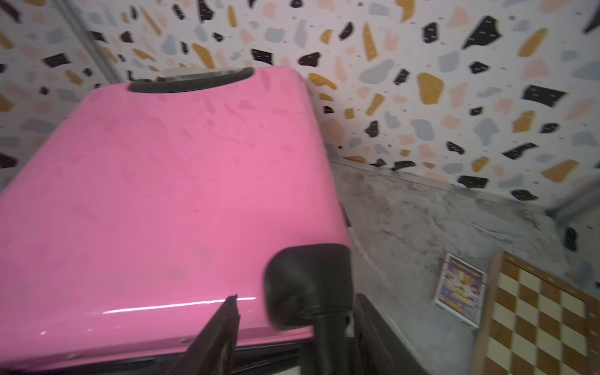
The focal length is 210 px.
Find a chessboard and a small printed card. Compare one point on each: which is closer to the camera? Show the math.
Chessboard: pixel (536, 324), depth ≈ 29.4 cm
Small printed card: pixel (461, 288), depth ≈ 33.5 cm
Compare the depths: 29.4 < 33.5
Closer: chessboard
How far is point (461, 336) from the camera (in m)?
0.313
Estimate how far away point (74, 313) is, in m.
0.145
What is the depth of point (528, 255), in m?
0.379
